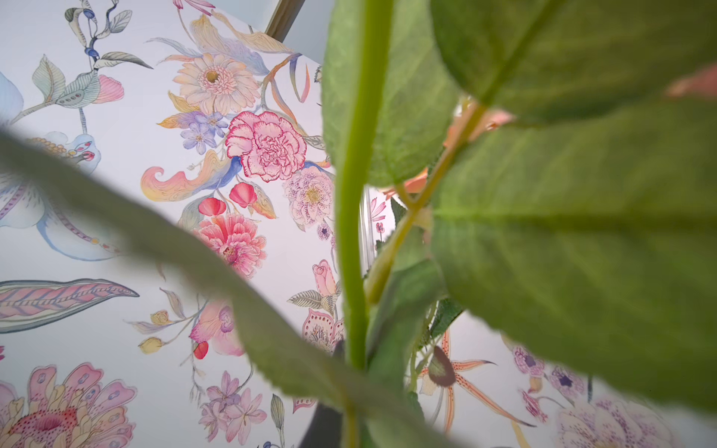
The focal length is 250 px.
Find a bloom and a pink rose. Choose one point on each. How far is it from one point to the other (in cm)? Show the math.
Bloom: pixel (265, 140), depth ≈ 49.9 cm
Pink rose: pixel (322, 269), depth ≈ 51.2 cm
Gap across the image ≈ 26.6 cm
Depth gap = 51.2 - 49.9 = 1.3 cm
Straight-line distance = √(gap across the image² + depth gap²) = √(26.6² + 1.3²) = 26.6 cm
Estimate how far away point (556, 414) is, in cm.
30.3
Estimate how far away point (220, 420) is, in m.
0.359
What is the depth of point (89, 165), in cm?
33.8
